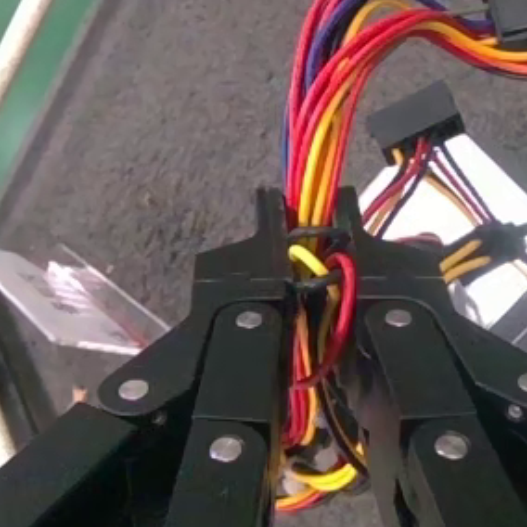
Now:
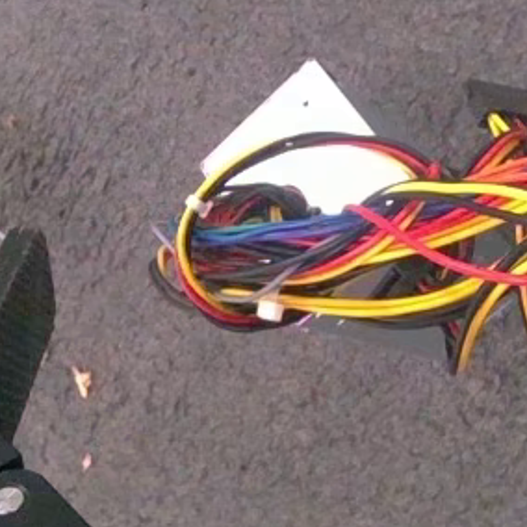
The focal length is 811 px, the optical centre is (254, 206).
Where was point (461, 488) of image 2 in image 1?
out of view
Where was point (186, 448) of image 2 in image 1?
[342, 510]
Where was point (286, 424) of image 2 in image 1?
hidden
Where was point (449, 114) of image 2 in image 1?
out of view
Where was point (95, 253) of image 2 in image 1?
hidden
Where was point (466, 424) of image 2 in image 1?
out of view
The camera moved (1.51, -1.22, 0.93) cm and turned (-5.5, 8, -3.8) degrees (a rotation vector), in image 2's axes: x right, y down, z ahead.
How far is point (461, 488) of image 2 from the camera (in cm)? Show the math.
Same point in image 1: out of view, so can't triangulate
Depth by eye ≈ 40.7 cm
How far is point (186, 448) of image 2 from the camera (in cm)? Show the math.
Same point in image 1: (342, 510)
Lens distortion: small
Without the rotation = (342, 510) rotated by (5.5, -8, 3.8) degrees = (210, 424)
Parallax in x = 210 − 186 = 24 px
Pixels from centre = 210 − 254 = -44 px
Depth = (focal length × move right − pixels from centre × move ahead) ÷ parallax = (811 × 1.51 − (-44) × 0.93) ÷ 24 = (1224.61 − (-40.92)) ÷ 24 = 1265.53 ÷ 24 = 52.7 cm
